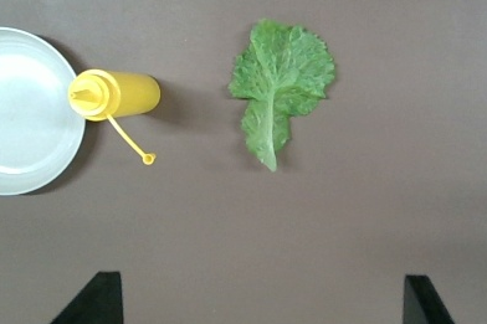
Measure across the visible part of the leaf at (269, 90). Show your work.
Physical size ≈ 14.0 cm
Edge pixels: (243, 129), (310, 31)
Size in the image = √((310 - 243)² + (129 - 31)²) = 119 px
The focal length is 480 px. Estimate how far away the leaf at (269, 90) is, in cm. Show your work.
Distance from the camera = focal length × physical size / size in the image = 480 × 14.0 / 119 = 56.5 cm
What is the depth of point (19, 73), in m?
0.574
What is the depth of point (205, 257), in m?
0.597
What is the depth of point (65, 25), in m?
0.577
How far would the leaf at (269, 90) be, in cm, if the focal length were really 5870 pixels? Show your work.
Distance from the camera = focal length × physical size / size in the image = 5870 × 14.0 / 119 = 690.6 cm
